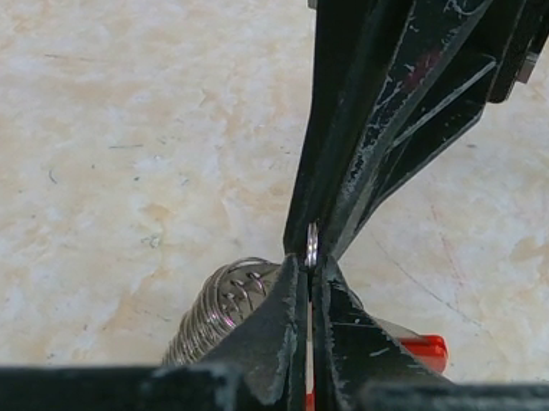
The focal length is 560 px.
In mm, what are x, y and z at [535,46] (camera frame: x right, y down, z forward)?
(77, -47, 160)

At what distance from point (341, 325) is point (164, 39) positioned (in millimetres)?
494

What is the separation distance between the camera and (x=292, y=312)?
104 millimetres

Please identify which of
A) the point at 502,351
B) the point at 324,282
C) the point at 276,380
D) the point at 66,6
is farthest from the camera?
the point at 66,6

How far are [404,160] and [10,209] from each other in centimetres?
29.3

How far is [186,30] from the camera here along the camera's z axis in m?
0.558

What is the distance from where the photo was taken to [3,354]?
29.5 centimetres

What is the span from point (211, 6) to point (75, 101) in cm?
20.7

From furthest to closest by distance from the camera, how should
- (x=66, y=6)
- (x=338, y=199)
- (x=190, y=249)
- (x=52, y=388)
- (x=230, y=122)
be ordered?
(x=66, y=6) > (x=230, y=122) > (x=190, y=249) > (x=338, y=199) > (x=52, y=388)

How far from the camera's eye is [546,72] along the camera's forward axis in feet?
1.654

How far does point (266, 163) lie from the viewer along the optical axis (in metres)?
0.407

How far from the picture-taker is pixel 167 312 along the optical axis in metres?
0.313

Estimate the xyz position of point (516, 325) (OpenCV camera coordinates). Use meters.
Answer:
(0.134, 0.067, 0.304)

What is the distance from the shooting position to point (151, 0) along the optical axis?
609 millimetres

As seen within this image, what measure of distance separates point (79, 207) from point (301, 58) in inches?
9.88

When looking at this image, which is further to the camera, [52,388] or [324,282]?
[324,282]

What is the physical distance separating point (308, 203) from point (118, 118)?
0.334 meters

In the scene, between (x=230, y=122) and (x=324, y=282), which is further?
(x=230, y=122)

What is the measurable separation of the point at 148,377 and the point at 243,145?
0.391 meters

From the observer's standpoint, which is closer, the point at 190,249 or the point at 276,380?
the point at 276,380

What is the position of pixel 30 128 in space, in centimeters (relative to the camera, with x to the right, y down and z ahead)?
(-18.5, -5.9, 43.8)

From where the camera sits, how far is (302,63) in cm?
51.2

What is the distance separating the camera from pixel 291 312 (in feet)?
0.340
